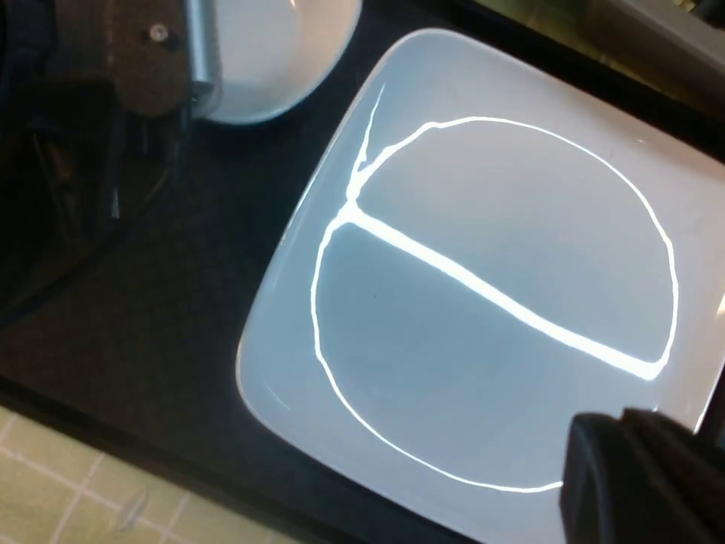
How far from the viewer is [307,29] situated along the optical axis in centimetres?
37.8

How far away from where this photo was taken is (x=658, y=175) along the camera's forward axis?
0.38m

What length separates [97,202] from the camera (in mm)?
250

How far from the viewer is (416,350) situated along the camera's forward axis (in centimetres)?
36.9

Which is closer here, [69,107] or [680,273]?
[69,107]

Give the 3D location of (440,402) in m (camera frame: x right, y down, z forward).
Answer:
(0.042, 0.070, 0.366)

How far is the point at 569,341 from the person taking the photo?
1.229 ft

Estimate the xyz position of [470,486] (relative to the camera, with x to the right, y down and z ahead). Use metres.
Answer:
(0.057, 0.114, 0.361)

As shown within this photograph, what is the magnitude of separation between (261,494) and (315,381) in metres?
0.06

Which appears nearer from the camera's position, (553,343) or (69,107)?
(69,107)

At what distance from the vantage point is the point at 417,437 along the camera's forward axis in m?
0.36

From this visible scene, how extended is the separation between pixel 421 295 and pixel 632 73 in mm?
177

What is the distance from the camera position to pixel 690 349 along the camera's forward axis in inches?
14.84

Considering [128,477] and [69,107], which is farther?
[128,477]

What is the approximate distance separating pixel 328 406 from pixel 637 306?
0.18 metres

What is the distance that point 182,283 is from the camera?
366 mm

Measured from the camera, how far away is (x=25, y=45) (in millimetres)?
223

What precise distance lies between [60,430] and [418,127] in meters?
0.25

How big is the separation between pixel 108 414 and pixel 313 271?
12.8cm

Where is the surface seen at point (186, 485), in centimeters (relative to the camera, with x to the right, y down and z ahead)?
(-9.1, 11.0, 35.3)

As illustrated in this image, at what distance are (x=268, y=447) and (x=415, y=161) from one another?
17.4cm
